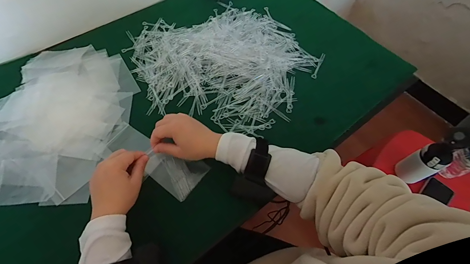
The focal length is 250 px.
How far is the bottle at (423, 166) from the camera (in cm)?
73.1
